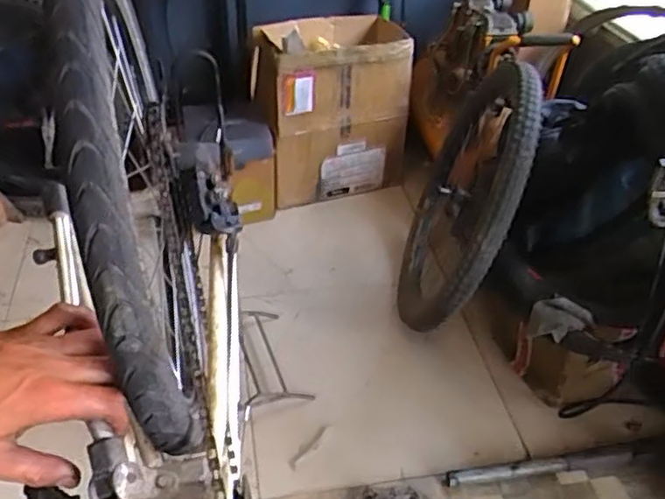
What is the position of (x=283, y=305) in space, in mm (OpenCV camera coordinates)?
(-136, 153, 1778)

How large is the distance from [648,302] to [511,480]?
0.45 metres

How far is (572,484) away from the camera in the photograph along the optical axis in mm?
1331

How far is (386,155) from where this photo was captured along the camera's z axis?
6.708ft

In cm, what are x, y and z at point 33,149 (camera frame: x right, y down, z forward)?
(-96.4, -32.3, 208.1)

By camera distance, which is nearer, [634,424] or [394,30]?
[634,424]

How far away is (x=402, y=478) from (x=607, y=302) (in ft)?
1.83

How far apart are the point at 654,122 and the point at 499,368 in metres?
0.67

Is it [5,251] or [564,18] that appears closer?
[5,251]

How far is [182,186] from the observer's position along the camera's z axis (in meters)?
0.57

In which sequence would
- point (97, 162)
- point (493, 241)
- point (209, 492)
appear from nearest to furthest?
1. point (97, 162)
2. point (209, 492)
3. point (493, 241)

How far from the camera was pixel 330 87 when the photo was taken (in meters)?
1.84

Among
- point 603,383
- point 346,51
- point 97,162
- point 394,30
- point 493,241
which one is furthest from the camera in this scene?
point 394,30

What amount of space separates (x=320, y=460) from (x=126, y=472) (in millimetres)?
984

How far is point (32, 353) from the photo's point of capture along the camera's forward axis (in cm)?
45.1

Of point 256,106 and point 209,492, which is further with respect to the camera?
point 256,106

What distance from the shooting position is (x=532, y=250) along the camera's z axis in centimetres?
141.4

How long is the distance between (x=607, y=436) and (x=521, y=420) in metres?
0.19

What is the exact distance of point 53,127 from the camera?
1.96 meters

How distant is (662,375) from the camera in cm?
143.5

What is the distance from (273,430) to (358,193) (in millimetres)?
897

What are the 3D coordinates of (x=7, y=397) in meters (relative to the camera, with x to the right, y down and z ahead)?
(-0.209, 0.095, 0.415)

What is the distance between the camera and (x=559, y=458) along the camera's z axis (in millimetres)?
1357
